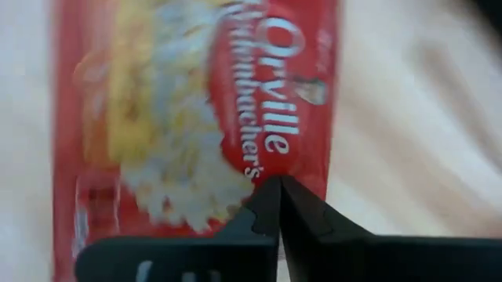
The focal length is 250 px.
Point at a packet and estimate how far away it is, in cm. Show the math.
Position in the image: (196, 84)
Endpoints: (54, 141), (330, 141)
Size in the image = 330 − 54 = 276 px
True size ≈ 12.0 cm
Depth = focal length × true size / size in the image = 250 × 12.0 / 276 = 10.9 cm
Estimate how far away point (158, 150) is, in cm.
10.4
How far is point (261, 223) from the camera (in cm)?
6.4
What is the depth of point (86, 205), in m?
0.104
